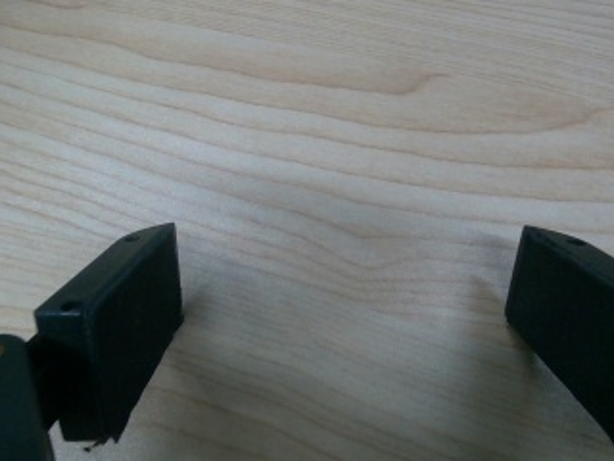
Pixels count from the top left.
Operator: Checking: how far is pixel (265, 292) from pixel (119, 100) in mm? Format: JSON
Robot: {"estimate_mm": 82}
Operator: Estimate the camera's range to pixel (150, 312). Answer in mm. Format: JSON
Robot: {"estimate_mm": 75}
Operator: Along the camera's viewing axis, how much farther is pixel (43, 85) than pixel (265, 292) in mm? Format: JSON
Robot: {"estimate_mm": 33}
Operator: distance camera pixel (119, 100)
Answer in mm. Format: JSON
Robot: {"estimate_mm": 133}
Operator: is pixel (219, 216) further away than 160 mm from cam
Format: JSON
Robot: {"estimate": false}
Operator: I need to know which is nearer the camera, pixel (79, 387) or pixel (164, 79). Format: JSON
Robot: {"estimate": "pixel (79, 387)"}
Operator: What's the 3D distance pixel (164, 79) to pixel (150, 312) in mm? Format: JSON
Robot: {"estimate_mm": 93}
